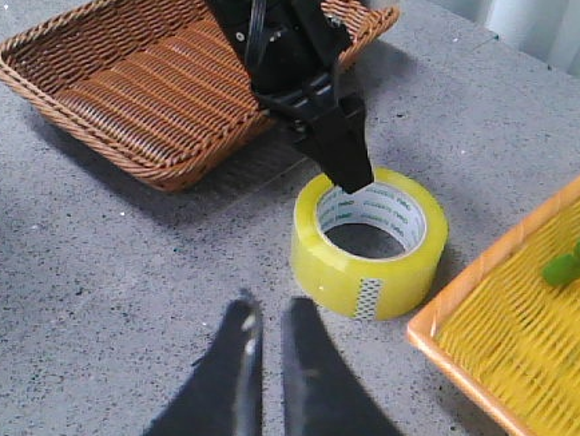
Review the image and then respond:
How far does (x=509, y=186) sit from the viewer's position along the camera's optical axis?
57.6 cm

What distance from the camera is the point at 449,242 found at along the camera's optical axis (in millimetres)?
531

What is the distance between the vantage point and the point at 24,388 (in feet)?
1.404

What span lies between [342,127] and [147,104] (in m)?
0.269

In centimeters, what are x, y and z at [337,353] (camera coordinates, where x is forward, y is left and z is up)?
(9.3, -0.7, -1.9)

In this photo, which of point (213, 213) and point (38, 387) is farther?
point (213, 213)

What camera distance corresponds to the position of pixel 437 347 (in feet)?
1.271

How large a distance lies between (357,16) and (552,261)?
328 millimetres

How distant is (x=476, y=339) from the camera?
0.429 meters

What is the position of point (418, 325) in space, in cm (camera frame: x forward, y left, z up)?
(39.5, -7.6, -6.3)

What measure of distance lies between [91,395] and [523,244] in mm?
300

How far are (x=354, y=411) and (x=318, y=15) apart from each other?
34.7cm

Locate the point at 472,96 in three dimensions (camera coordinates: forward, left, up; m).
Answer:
(0.662, -0.184, 0.122)

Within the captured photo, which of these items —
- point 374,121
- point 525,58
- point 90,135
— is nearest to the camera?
point 90,135

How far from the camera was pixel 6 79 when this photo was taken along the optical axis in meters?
0.550

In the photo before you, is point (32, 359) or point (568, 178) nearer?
point (32, 359)

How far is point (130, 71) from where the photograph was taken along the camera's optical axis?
0.649 metres

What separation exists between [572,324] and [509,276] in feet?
0.214

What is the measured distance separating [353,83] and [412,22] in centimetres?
14.8

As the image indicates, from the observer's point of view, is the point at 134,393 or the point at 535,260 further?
the point at 535,260

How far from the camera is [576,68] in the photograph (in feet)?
2.389

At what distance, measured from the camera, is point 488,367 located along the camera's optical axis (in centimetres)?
43.5

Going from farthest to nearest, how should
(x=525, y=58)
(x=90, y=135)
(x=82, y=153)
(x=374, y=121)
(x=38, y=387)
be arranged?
(x=525, y=58) → (x=374, y=121) → (x=82, y=153) → (x=90, y=135) → (x=38, y=387)
